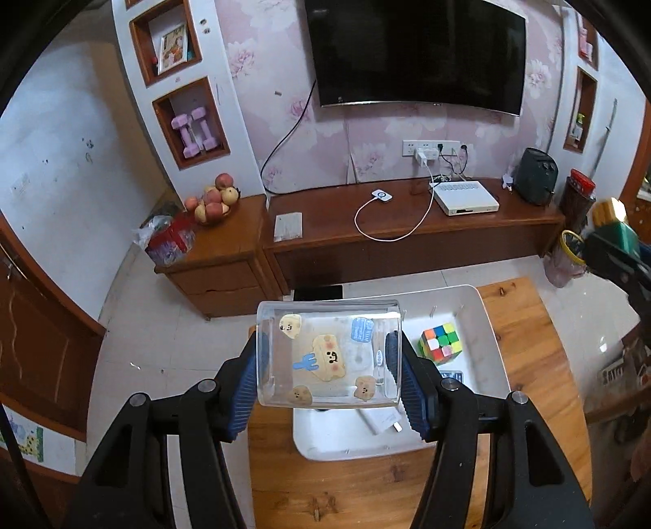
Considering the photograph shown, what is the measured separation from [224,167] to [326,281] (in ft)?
2.427

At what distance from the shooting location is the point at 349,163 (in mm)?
1145

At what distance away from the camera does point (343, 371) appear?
91mm

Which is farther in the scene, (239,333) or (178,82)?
(239,333)

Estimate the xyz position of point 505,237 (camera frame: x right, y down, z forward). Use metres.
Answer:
(0.938, -0.185, 1.060)

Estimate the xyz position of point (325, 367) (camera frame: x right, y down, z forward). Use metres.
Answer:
(0.000, 0.037, 0.092)

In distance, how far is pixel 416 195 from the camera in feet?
3.702

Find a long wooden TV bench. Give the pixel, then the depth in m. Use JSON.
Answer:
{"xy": [407, 227], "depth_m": 0.991}

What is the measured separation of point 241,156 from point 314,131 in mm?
346

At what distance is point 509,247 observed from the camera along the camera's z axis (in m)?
1.130

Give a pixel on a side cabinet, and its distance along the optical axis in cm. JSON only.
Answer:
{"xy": [215, 260], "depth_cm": 87.4}

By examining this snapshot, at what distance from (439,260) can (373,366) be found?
48.23 inches

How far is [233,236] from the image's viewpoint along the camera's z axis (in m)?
0.920

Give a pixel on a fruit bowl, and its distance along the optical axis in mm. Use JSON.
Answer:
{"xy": [212, 201], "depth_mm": 919}

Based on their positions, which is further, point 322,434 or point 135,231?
point 135,231

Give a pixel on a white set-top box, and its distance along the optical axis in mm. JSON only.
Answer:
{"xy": [466, 197], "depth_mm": 1019}

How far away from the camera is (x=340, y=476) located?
11.07 inches

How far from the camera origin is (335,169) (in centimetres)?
116.8

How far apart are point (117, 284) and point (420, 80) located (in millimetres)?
2329

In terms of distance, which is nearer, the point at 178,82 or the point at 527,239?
the point at 178,82

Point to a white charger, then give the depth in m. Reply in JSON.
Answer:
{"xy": [385, 421], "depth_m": 0.308}

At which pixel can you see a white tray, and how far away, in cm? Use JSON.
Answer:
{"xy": [486, 325], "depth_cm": 32.8}

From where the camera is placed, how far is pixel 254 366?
92 mm
